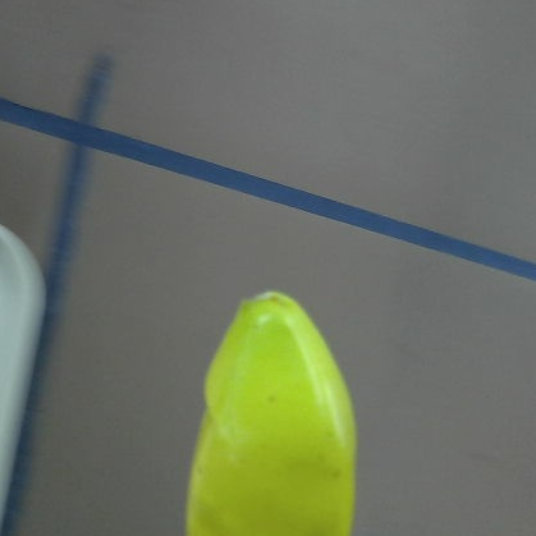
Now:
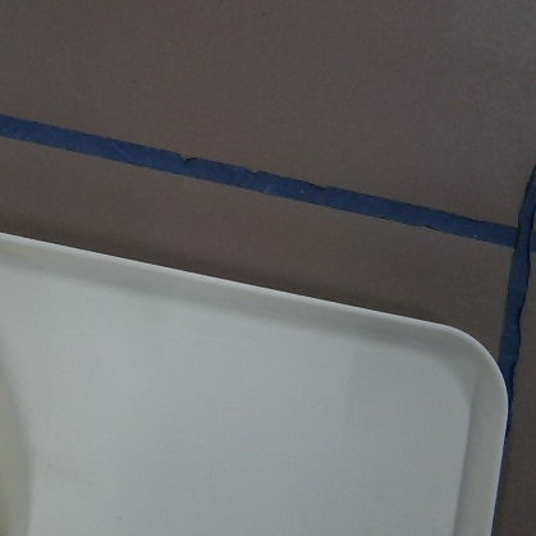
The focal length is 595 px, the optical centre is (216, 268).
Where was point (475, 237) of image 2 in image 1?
[29, 126]
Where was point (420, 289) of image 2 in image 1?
out of view
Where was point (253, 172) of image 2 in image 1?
out of view
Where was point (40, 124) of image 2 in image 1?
out of view
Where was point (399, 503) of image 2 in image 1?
out of view
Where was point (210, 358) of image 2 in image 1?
out of view
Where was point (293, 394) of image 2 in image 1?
out of view
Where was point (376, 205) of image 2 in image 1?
out of view
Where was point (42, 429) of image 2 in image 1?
out of view
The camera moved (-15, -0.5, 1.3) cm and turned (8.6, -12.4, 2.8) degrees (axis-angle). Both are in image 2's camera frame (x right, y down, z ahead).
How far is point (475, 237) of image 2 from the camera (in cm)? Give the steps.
In image 1: (29, 126)
Lens distortion: small
Without the rotation = (29, 126) rotated by (-8.6, 12.4, -2.8) degrees = (162, 228)
Disparity in x = 162 - 475 = -313 px
Pixels from centre = 162 - 216 = -54 px
Depth = (focal length · move right - pixels from centre · move ahead) / disparity = (595 · (-15) - (-54) · 1.3) / (-313) = (-8925 - (-70.2)) / (-313) = -8854.8 / (-313) = 28.3 cm
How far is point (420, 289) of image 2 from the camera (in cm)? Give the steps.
In image 1: out of view, so can't triangulate
Depth by eye ≈ 27.8 cm
